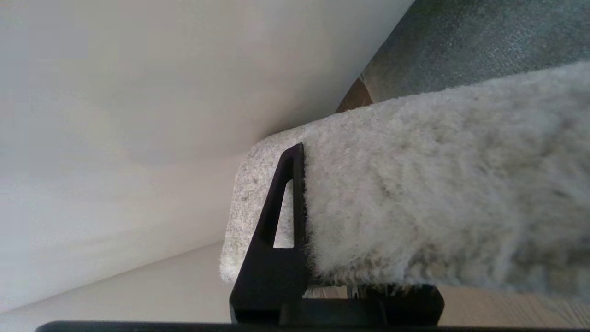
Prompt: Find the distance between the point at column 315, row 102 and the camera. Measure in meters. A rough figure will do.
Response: The range from the camera to the point at column 315, row 102 is 0.23m.

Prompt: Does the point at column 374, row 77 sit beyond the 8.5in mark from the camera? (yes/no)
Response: yes

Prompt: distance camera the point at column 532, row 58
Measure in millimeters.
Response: The estimated depth of the point at column 532, row 58 from the camera is 260mm.

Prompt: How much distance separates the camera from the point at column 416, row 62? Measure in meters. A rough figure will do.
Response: The distance between the lens and the point at column 416, row 62 is 0.37m.

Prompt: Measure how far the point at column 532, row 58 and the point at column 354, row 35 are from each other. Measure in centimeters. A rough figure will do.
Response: The Euclidean distance from the point at column 532, row 58 to the point at column 354, row 35 measures 19cm.

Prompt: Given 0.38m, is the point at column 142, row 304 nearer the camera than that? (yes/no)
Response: no

